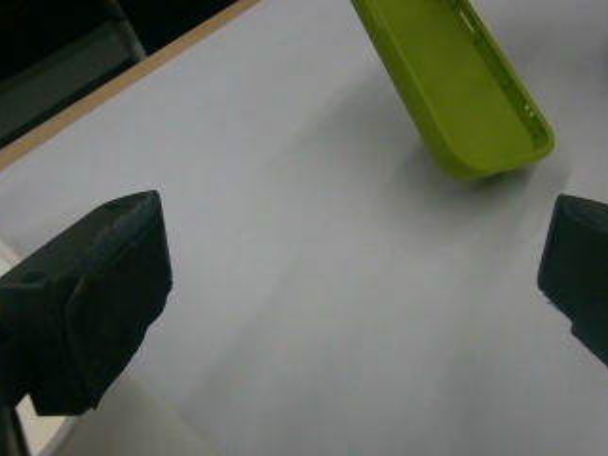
Prompt: please estimate depth for the spot at x=111, y=270
Use m. Round it.
Response: 0.07m

Prompt: Of the two, the spot at x=437, y=223 and the spot at x=27, y=194, which one is farther back?
Response: the spot at x=27, y=194

Prompt: How far away from the viewer does the spot at x=390, y=23 sit? Use m. Round it.
Response: 0.22m

Prompt: Is the spot at x=33, y=196 farther from the camera than the spot at x=261, y=251, or is it the other way around?
Response: the spot at x=33, y=196

Prompt: Range to the spot at x=388, y=230? Use m. Round it.
Response: 0.22m

Prompt: Can you measure the spot at x=388, y=230 to the spot at x=111, y=270? Use m. Round it.
Response: 0.17m

